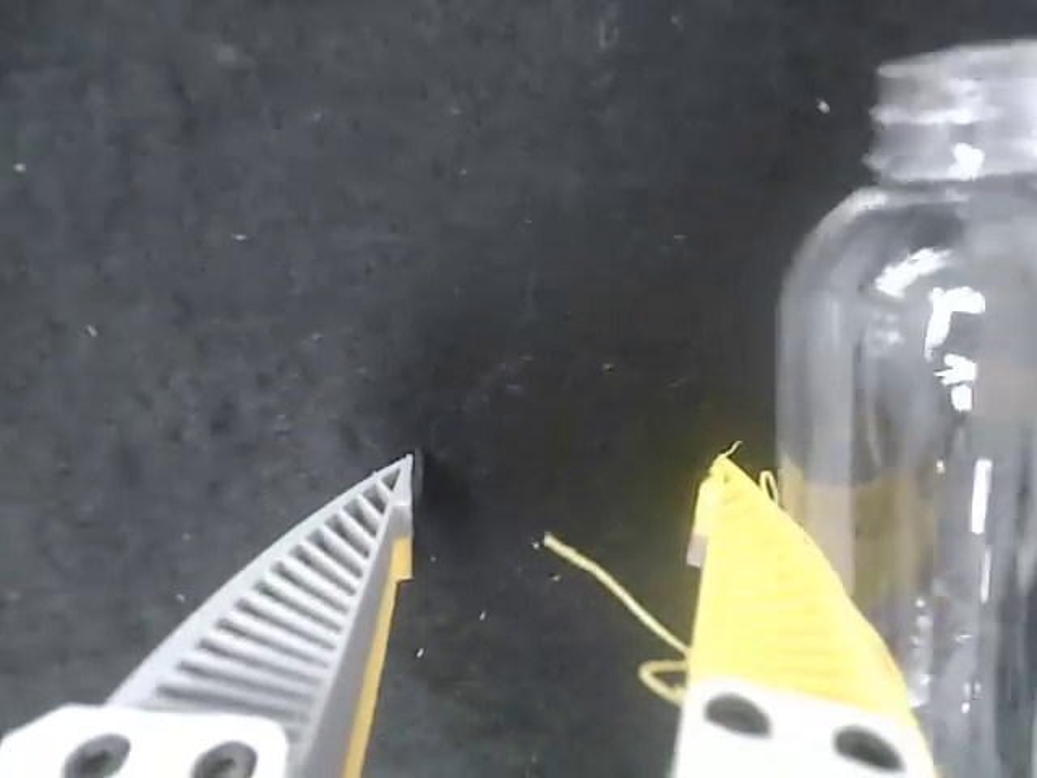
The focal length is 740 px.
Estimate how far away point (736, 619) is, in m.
0.091
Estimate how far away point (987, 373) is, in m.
0.112
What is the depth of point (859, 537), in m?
0.121
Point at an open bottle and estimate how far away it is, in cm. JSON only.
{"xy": [908, 373], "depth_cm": 11.4}
